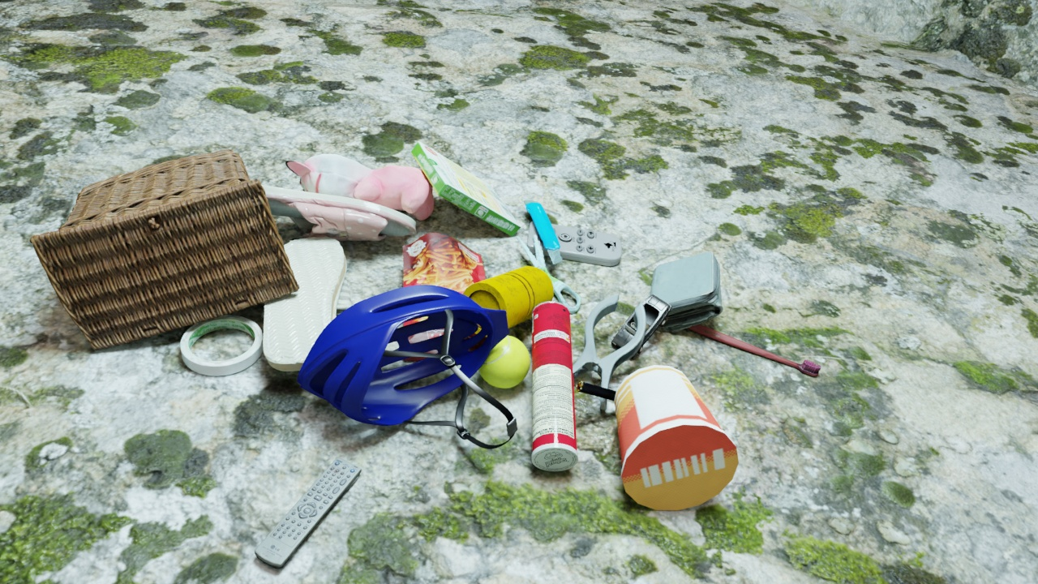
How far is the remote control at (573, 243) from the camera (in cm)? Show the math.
Opposite edges: (528, 236), (621, 251)
Physical size across the line of sight ≈ 15.1 cm
Apparent size = √((621 - 528)² + (251 - 236)²) = 94 px
Focal length ≈ 740 px
Distance from the camera = focal length · physical size / apparent size = 740 · 15.1 / 94 = 118.9 cm
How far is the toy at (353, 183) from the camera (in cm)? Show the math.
Opposite edges: (285, 162), (433, 201)
Physical size across the line of sight ≈ 23.5 cm
Apparent size = √((433 - 285)² + (201 - 162)²) = 153 px
Distance from the camera = focal length · physical size / apparent size = 740 · 23.5 / 153 = 113.7 cm
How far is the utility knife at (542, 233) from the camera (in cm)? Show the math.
Opposite edges: (532, 201), (559, 263)
Physical size across the line of sight ≈ 10.5 cm
Apparent size = √((559 - 532)² + (263 - 201)²) = 68 px
Distance from the camera = focal length · physical size / apparent size = 740 · 10.5 / 68 = 114.3 cm
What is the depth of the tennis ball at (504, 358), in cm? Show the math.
Opposite edges: (522, 341), (493, 386)
Physical size across the line of sight ≈ 6.6 cm
Apparent size = √((522 - 493)² + (386 - 341)²) = 54 px
Distance from the camera = focal length · physical size / apparent size = 740 · 6.6 / 54 = 90.4 cm
